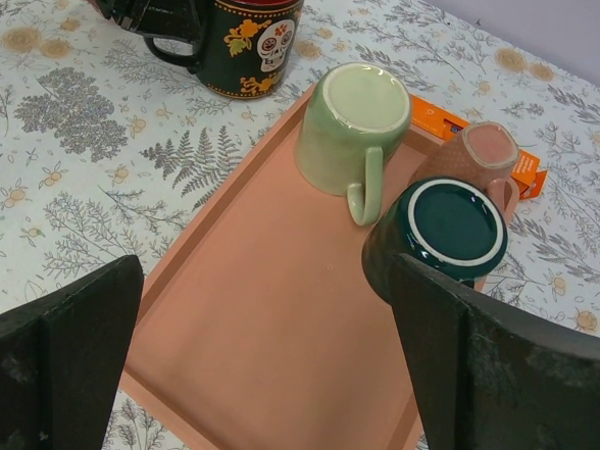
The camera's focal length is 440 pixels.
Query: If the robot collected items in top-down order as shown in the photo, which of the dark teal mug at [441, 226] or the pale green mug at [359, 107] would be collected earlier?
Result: the pale green mug
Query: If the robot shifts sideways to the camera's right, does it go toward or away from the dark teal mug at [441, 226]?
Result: toward
